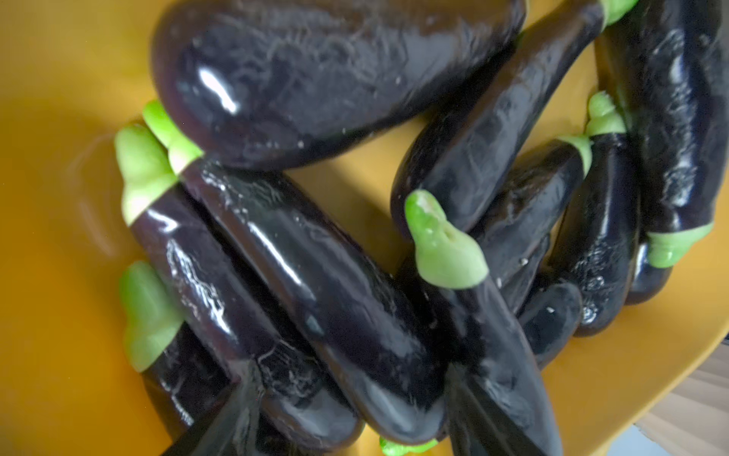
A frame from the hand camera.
> What displacement of the yellow tray at (74, 78), in camera-frame left/right, up/down and forward/back, would make it coincide with the dark eggplant at (596, 246)? Report lengths in inches.
9.9 inches to the right; 2.3 inches down; 3.0 inches forward.
> Which direction, right or left, gets the black eggplant at (459, 159) over to the dark eggplant at (596, 246)?
Right.
> In the camera frame, which vertical direction should the end effector take to avoid the black eggplant at (459, 159): down or up?
Down.
> With the black eggplant at (459, 159) as the destination, does the dark eggplant at (596, 246) travel closer to the camera or farther from the camera?
Closer.
